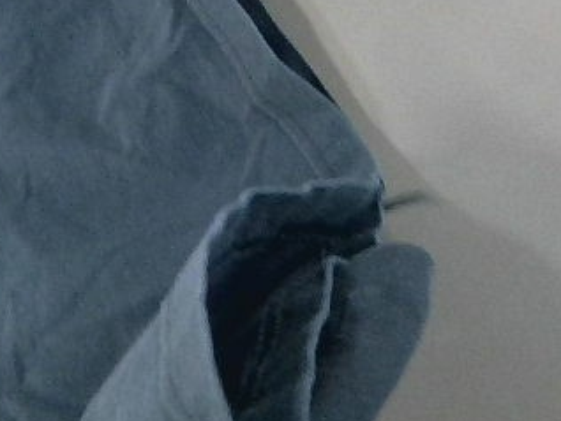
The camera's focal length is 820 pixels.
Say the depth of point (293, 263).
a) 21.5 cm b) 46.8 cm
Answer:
a
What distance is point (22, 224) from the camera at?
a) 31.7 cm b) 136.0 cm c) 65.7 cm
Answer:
a
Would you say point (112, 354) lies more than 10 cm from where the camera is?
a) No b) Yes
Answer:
b
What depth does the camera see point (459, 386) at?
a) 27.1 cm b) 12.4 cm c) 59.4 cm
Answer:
a
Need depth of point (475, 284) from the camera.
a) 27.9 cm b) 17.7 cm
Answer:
a
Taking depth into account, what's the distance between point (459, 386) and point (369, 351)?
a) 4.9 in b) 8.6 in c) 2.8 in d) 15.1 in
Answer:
c
